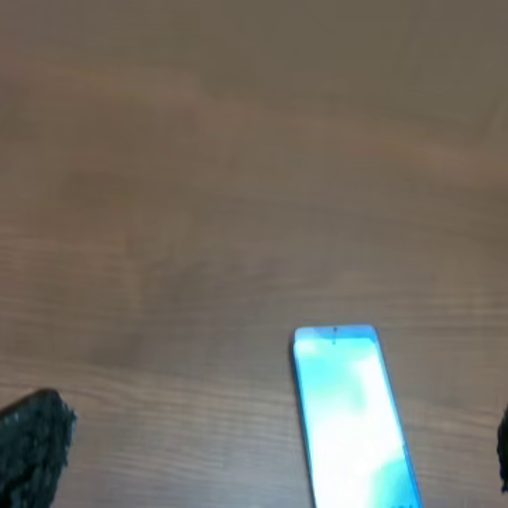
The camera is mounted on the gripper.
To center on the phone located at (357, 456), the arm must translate right.
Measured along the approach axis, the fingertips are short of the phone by sixteen centimetres.
